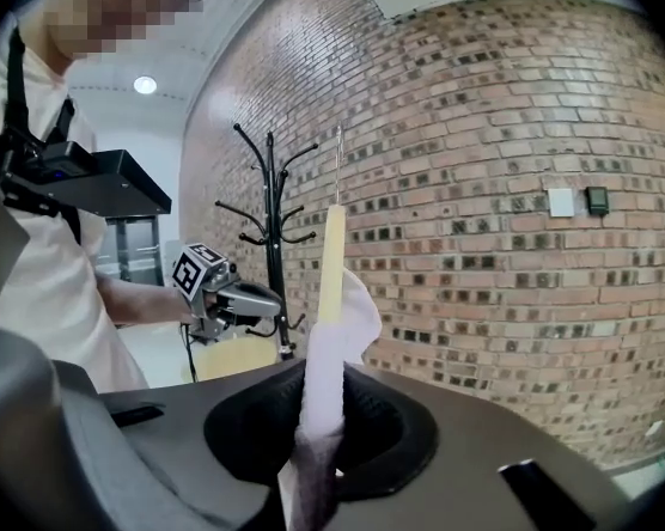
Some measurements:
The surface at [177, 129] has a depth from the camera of 311 centimetres.
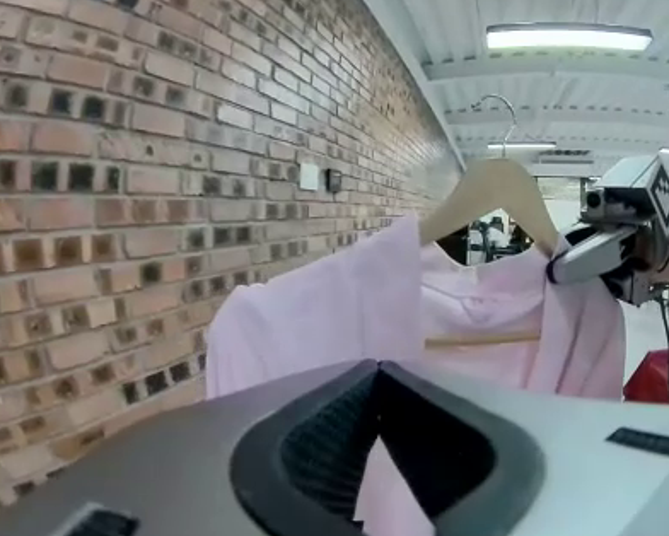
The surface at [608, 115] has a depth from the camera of 238 centimetres.
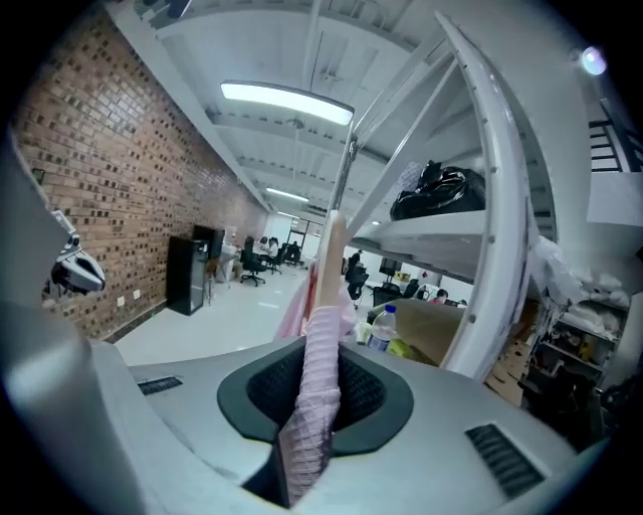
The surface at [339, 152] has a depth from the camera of 231 centimetres.
